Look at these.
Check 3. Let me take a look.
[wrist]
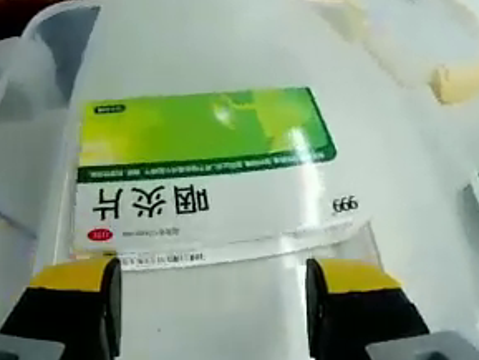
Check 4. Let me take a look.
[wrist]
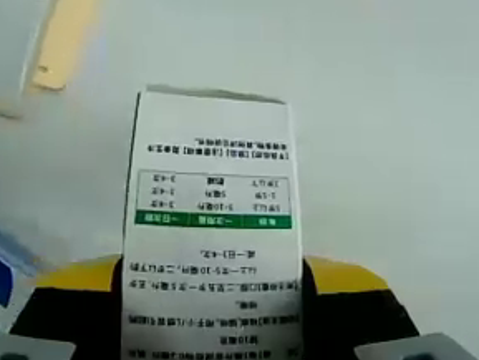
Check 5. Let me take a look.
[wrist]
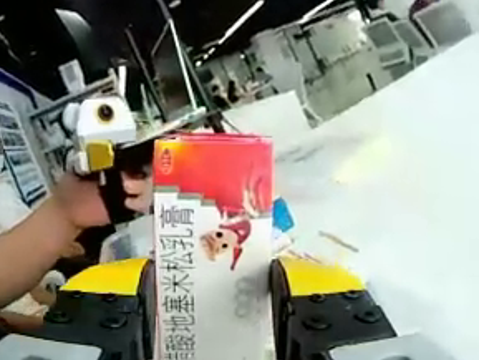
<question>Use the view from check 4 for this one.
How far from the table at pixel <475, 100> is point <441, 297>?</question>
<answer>0.141 meters</answer>
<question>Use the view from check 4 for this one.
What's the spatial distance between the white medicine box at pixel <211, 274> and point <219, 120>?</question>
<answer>0.045 meters</answer>
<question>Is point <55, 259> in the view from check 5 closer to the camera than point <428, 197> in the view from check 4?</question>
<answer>No</answer>
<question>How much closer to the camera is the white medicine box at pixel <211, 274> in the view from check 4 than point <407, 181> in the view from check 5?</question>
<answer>0.238 meters</answer>
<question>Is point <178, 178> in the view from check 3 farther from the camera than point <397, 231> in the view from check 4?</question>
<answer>No</answer>
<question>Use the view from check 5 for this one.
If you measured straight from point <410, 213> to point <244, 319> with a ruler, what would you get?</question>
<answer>0.216 meters</answer>
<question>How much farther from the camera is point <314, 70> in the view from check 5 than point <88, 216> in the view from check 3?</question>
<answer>4.911 meters</answer>
